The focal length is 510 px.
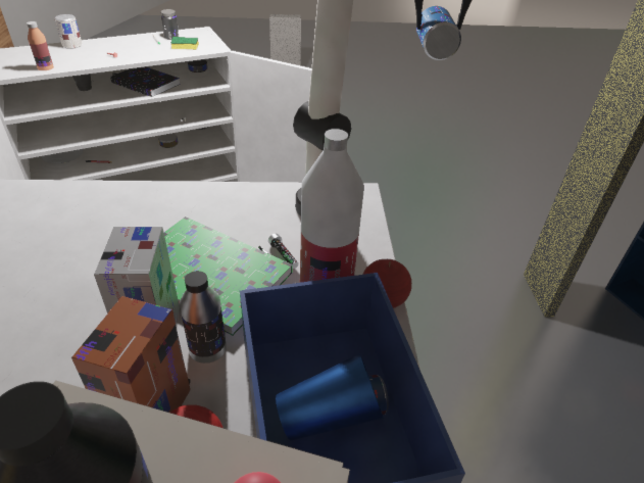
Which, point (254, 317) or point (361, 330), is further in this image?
point (361, 330)

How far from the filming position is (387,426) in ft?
2.231

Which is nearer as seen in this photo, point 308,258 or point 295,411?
point 295,411

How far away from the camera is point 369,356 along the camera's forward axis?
766mm

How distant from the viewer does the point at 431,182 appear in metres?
2.748

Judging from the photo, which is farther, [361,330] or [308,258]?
[361,330]

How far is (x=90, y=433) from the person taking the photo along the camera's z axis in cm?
22.2

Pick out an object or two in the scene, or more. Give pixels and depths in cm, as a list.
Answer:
- cup (329, 401): 57.5 cm
- bolt (282, 249): 92.0 cm
- bottle (331, 212): 68.1 cm
- box (135, 356): 54.8 cm

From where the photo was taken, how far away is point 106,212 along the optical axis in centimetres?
101.0

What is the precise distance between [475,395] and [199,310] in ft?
4.409

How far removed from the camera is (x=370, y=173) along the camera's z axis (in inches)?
109.98

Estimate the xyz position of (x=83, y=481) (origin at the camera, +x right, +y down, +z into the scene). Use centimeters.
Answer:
(-10.0, 10.1, 21.3)

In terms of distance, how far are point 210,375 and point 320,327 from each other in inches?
6.99

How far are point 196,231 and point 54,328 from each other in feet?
0.940

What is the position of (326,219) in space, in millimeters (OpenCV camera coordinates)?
(6, -31, 689)

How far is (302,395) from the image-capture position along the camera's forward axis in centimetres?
58.7

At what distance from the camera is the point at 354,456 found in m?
0.646

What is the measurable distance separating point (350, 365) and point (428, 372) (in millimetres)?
1305
